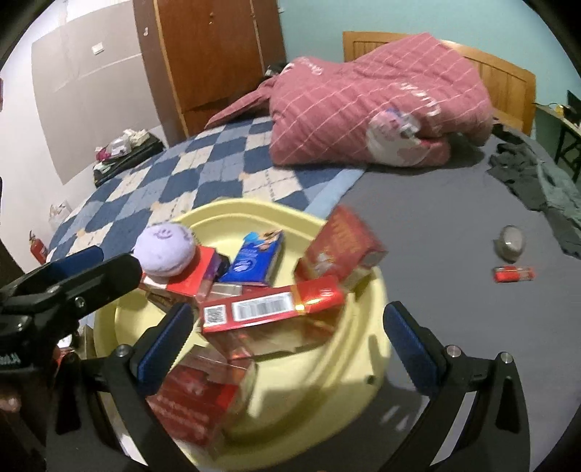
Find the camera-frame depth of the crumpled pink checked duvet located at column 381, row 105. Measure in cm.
Roughly 30.0 cm.

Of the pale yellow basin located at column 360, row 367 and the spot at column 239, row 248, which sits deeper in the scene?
The spot at column 239, row 248.

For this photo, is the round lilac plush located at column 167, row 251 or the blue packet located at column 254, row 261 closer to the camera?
The round lilac plush.

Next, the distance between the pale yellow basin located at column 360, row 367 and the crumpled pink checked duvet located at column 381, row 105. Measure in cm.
Roughly 37.0 cm.

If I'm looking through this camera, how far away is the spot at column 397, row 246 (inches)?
Roughly 10.0 in.

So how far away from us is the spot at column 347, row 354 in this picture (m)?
Roughly 0.152 m.

